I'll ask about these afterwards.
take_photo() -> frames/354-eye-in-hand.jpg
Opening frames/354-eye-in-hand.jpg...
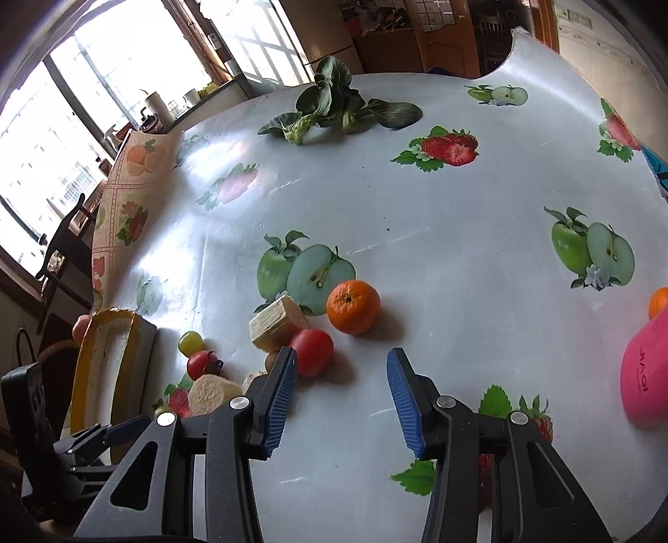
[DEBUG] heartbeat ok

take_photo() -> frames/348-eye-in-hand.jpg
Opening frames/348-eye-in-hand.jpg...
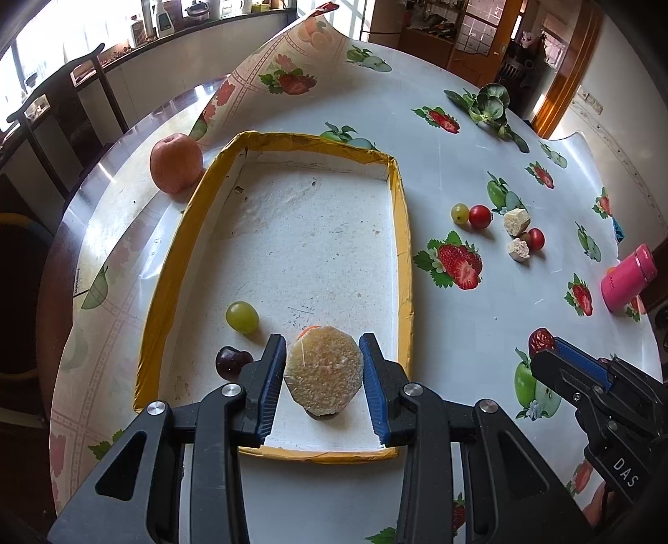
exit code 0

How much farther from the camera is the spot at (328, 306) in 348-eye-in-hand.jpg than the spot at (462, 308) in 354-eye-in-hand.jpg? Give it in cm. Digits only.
6.2
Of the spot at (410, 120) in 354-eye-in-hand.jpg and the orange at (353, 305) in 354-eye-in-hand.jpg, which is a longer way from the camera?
spot at (410, 120) in 354-eye-in-hand.jpg
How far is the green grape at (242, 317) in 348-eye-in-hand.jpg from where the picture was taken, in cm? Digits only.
18.8
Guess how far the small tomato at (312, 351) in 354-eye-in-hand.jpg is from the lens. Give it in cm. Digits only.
15.8
